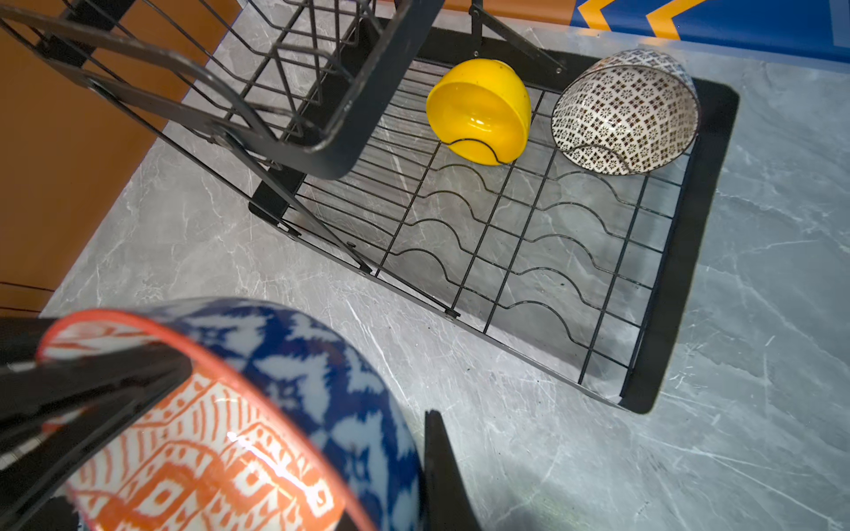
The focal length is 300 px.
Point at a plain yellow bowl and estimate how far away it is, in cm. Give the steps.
Pixel: (479, 83)
Endpoints: (445, 75), (524, 148)
Size in pixels = sqrt((524 - 445)**2 + (148 - 75)**2) = 108 px
Physical size ~ 10.3 cm
Depth = focal length * physical size / size in pixels = 300 * 10.3 / 108 = 28.6 cm
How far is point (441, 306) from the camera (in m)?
0.325
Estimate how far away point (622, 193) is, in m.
0.313
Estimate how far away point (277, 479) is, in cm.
11.3
